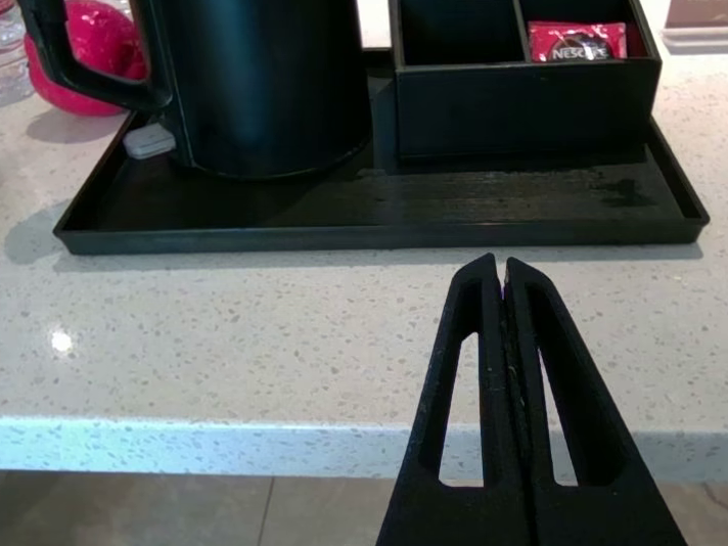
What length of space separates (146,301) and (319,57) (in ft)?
0.56

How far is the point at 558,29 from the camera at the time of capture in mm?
452

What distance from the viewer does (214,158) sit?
1.388ft

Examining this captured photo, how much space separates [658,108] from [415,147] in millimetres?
194

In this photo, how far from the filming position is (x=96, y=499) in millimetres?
1255

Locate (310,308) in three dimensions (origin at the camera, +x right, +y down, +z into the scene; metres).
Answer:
(-0.026, 0.018, 0.346)

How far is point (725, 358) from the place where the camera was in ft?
0.96

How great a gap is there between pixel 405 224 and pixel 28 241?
0.723ft

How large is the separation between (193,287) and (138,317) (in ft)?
0.10

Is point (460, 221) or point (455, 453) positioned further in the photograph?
point (460, 221)

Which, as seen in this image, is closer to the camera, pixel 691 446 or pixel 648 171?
pixel 691 446

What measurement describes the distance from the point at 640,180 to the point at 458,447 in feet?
0.75

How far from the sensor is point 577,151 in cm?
43.0

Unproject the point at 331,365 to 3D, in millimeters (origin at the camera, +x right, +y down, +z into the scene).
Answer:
(-14, 44, 315)

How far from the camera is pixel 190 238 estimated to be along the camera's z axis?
37.7 centimetres

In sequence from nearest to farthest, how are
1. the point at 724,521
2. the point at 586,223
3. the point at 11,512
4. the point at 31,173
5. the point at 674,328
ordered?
1. the point at 674,328
2. the point at 586,223
3. the point at 31,173
4. the point at 724,521
5. the point at 11,512

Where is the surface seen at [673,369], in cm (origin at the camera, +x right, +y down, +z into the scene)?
(14.5, 4.5, 29.2)

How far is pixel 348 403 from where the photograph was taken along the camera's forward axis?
0.973 ft

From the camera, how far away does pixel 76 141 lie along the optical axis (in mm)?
492

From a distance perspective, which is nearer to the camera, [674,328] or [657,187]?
[674,328]

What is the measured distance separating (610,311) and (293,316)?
16.2 cm

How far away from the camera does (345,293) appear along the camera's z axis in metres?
0.35

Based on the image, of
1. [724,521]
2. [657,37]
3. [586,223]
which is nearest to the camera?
[586,223]
